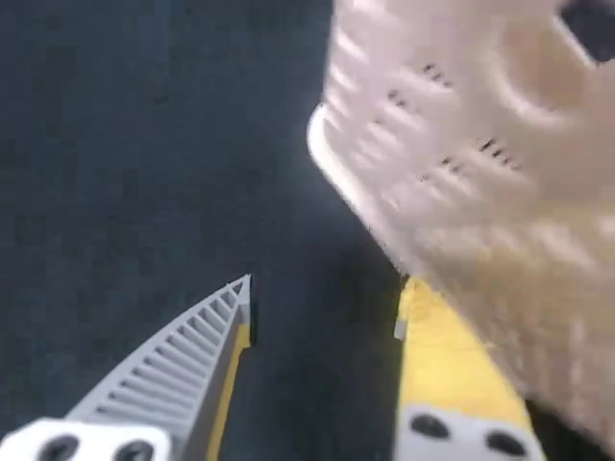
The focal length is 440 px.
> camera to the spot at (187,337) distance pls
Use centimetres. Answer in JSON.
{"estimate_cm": 10.3}
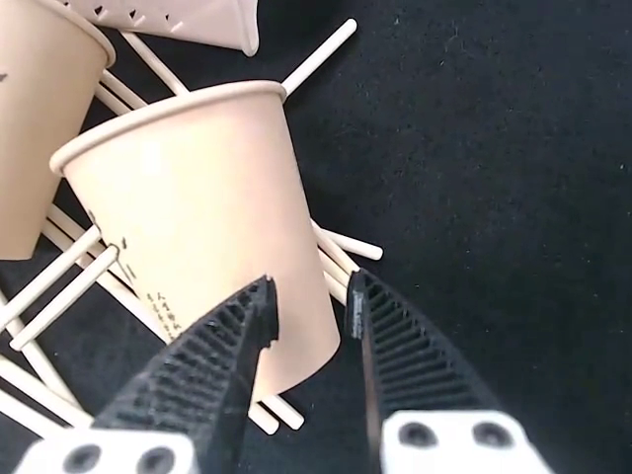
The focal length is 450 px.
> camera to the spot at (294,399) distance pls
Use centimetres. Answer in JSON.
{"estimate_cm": 18.4}
